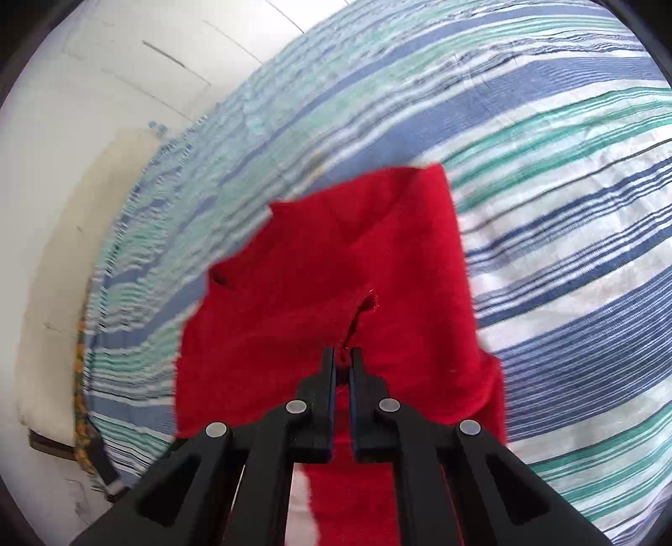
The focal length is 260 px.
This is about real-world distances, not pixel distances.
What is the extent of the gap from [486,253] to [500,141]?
0.090 metres

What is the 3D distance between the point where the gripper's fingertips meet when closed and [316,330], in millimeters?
53

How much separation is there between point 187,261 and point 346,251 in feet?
1.255

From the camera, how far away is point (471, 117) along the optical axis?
152 mm

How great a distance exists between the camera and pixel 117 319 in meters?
0.536

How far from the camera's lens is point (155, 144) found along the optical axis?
3.410 feet

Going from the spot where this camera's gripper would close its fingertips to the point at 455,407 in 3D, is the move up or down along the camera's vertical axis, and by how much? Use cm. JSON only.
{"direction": "down", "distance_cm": 2.3}

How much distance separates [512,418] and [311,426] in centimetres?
9.9

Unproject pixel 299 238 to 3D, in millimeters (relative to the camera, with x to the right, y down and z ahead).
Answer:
(-32, -44, 213)

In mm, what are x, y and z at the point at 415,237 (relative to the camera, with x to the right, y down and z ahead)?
(48, -33, 155)

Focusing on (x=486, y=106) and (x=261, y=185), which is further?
(x=261, y=185)

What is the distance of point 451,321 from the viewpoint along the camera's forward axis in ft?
0.420

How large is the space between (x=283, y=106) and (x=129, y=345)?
26.85 inches

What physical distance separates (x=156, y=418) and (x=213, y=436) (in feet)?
1.636

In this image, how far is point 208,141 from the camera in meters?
0.747

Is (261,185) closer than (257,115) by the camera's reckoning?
Yes

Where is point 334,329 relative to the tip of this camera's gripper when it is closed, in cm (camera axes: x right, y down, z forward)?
(-0.4, -1.1, 4.2)

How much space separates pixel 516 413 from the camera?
94 millimetres

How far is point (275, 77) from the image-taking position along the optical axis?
0.600m

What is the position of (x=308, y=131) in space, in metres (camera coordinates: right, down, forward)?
(-0.039, -0.215, 0.301)

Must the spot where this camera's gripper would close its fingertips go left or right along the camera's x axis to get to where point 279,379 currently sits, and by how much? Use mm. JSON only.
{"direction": "left", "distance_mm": 46}

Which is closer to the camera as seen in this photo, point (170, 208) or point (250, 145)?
point (250, 145)

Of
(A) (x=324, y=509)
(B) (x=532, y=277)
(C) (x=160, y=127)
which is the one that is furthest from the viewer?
(C) (x=160, y=127)

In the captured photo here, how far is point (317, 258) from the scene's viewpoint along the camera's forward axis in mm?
195

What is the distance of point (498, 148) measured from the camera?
0.438ft

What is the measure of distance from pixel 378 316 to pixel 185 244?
1.573 feet

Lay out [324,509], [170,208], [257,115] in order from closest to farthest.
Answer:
[324,509] < [257,115] < [170,208]
